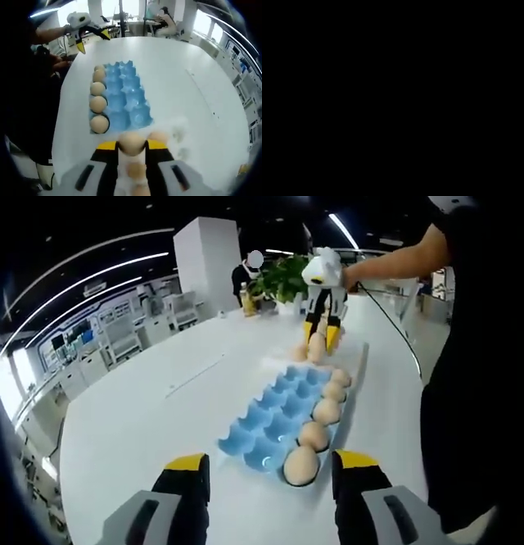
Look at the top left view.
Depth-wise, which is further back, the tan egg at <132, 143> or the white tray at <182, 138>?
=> The white tray is the farther one.
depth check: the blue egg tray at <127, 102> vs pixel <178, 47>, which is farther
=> The more distant is pixel <178, 47>.
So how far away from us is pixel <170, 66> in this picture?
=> About 0.330 m.
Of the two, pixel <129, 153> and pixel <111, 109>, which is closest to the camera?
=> That's pixel <129, 153>.
